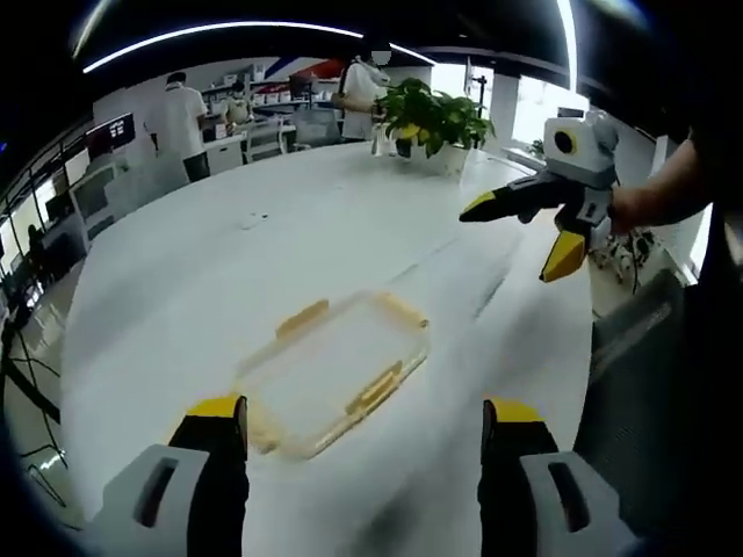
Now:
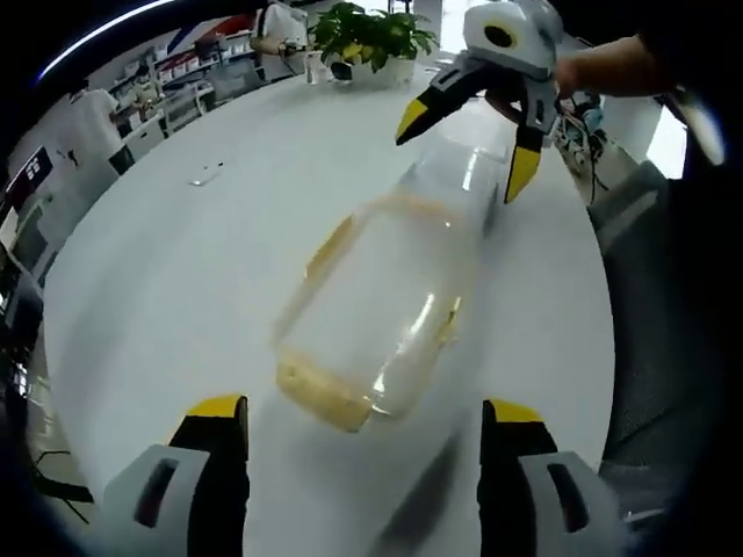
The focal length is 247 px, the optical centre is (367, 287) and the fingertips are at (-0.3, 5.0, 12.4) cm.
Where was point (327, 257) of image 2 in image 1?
[296, 327]
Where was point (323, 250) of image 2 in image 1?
[292, 320]
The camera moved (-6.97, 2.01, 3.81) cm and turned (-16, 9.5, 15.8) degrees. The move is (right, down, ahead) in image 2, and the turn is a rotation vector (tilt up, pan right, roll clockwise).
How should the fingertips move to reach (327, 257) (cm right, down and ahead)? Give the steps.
In image 1: (296, 327)
Lens distortion: small
Without the rotation = (296, 327) rotated by (16, -9.5, -15.8) degrees = (256, 283)
Parallax in x = 256 - 327 = -71 px
Pixels from centre = 256 - 367 = -111 px
Depth = (focal length * move right - pixels from centre * move ahead) / parallax = (247 * (-6.97) - (-111) * 3.81) / (-71) = (-1721.59 - (-422.91)) / (-71) = -1298.68 / (-71) = 18.3 cm
Right of the camera = (x - centre x) * depth / focal length = (327 - 367) * 18.3 / 247 = -3.0 cm
Down from the camera = (y - centre y) * depth / focal length = (257 - 287) * 18.3 / 247 = -2.2 cm
From the fingertips = (right, down, depth) - fingertips = (-3.0, -2.2, 18.3) - (-0.3, 5.0, 12.4) = (-2.7, -7.2, 5.9) cm
Between the fingers? no
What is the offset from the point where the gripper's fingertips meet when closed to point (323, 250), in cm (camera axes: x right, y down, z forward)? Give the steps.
In image 1: (292, 320)
Lens distortion: small
Without the rotation = (292, 320) rotated by (16, -9.5, -15.8) degrees = (249, 277)
Parallax in x = 249 - 323 = -74 px
Pixels from centre = 249 - 367 = -118 px
Depth = (focal length * move right - pixels from centre * move ahead) / parallax = (247 * (-6.97) - (-118) * 3.81) / (-74) = (-1721.59 - (-449.58)) / (-74) = -1272.01 / (-74) = 17.2 cm
Right of the camera ~ -3.2 cm
Down from the camera ~ -2.7 cm
From the fingertips = (right, down, depth) - fingertips = (-3.2, -2.7, 17.2) - (-0.3, 5.0, 12.4) = (-2.9, -7.7, 4.8) cm
Between the fingers? no
